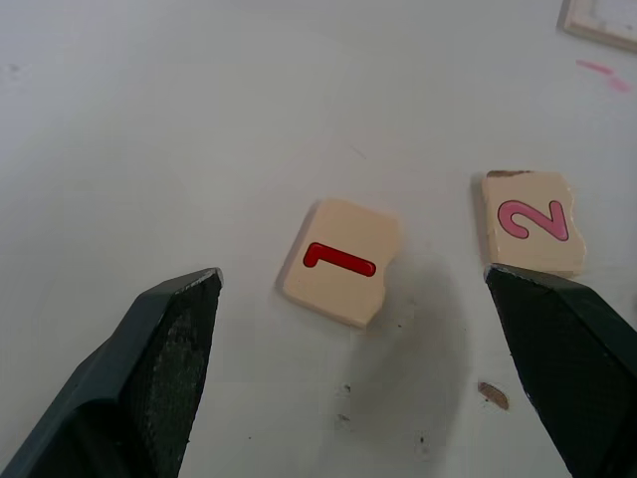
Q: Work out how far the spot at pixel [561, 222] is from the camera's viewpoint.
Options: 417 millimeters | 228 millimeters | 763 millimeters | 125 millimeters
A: 125 millimeters
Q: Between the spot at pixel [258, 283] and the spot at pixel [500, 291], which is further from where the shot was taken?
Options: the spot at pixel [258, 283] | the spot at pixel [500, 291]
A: the spot at pixel [258, 283]
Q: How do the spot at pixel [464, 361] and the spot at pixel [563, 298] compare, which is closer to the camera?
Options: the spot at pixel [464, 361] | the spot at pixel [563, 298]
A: the spot at pixel [563, 298]
